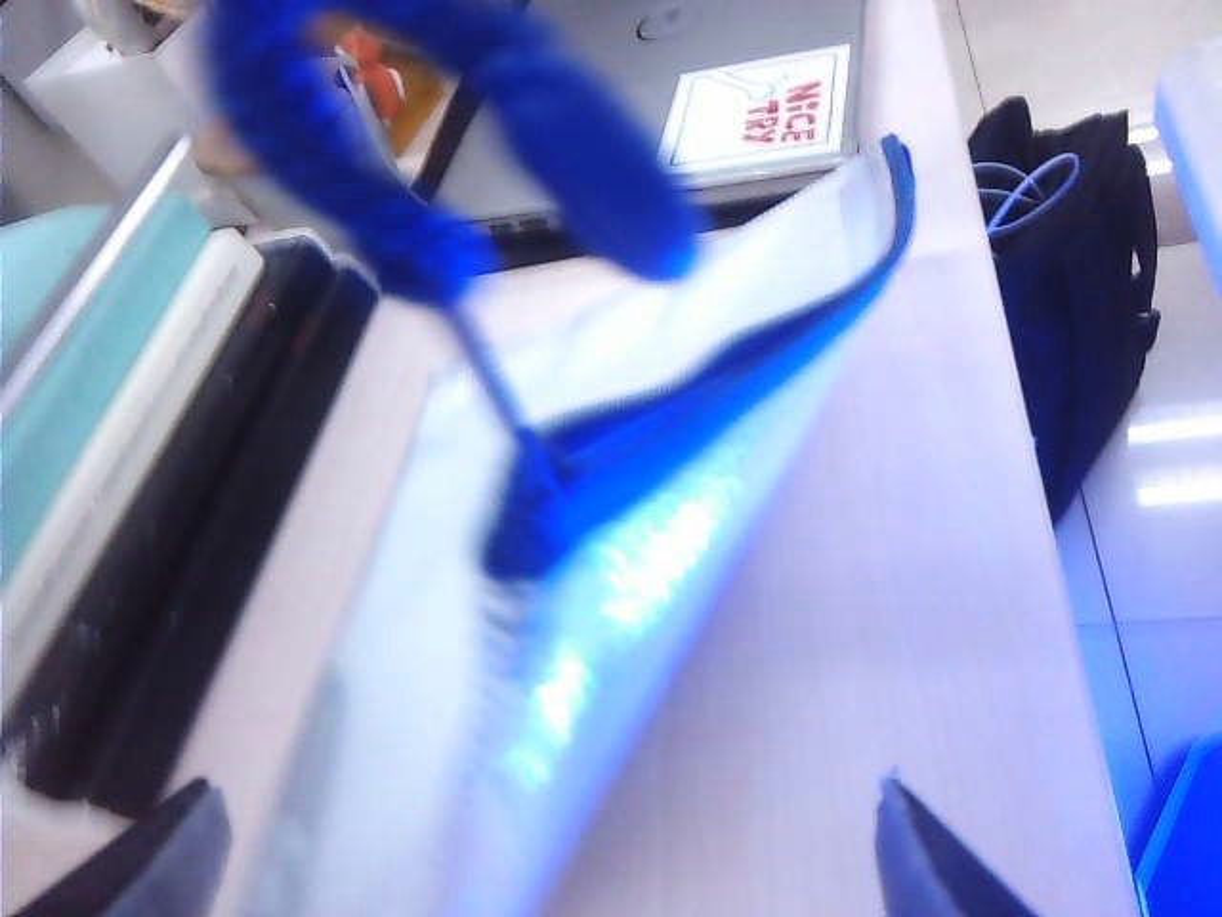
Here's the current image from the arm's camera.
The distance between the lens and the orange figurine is 19.6 inches.
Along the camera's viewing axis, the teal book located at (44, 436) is 13.6 inches out.
